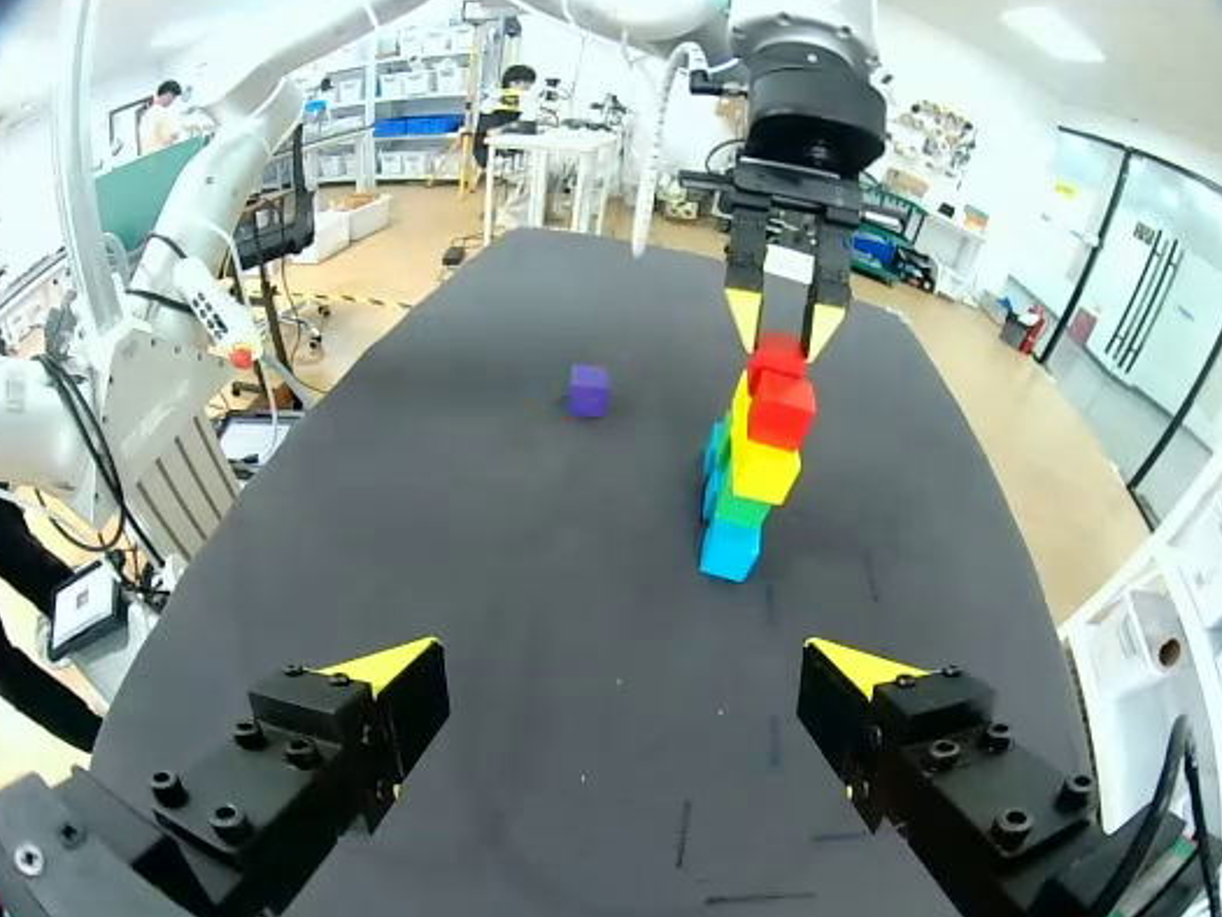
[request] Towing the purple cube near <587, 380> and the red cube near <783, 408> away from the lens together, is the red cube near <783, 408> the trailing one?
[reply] yes
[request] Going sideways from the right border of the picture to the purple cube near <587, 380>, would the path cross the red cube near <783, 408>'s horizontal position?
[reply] yes
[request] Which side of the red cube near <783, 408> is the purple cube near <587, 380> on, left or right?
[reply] left
